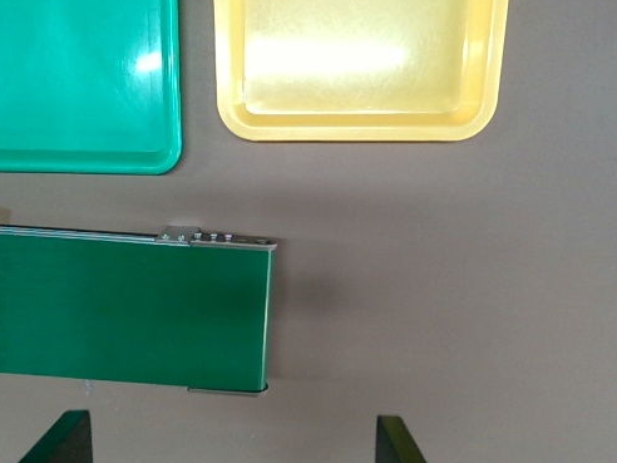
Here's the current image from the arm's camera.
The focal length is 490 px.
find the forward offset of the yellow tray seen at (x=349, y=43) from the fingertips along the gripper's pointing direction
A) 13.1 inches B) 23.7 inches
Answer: A) 13.1 inches
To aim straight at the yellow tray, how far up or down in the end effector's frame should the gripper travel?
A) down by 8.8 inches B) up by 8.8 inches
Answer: B) up by 8.8 inches
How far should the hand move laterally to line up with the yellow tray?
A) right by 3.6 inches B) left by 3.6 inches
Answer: A) right by 3.6 inches
